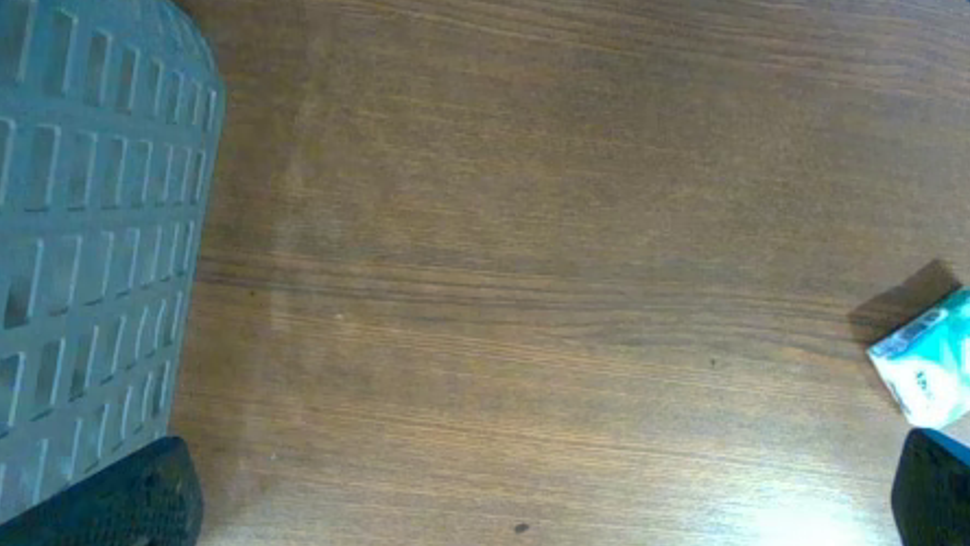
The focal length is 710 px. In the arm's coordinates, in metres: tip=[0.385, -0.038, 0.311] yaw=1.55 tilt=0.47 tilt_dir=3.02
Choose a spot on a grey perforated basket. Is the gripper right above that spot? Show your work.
Grey perforated basket: at (49, 103)
Where the gripper would land: (524, 284)
Error right in the picture: about -0.153 m
Error up in the picture: about 0.071 m
Picture right, in the arm's axes = (cos(yaw), sin(yaw)) = (cos(1.55), sin(1.55)) = (0.021, 1.000)
Picture up, in the arm's axes = (-sin(yaw), cos(yaw)) = (-1.000, 0.021)
Move = error right * picture right + error up * picture up = -0.153 * (0.021, 1.000) + 0.071 * (-1.000, 0.021) = (-0.074, -0.152) m
New position = tip + move = (0.385, -0.038) + (-0.074, -0.152) = (0.311, -0.190) m
Distance to move = sqrt((-0.074)^2 + (-0.152)^2) = 0.169 m
Lined up (within 0.02 m)? 0.169 >= 0.02, so no
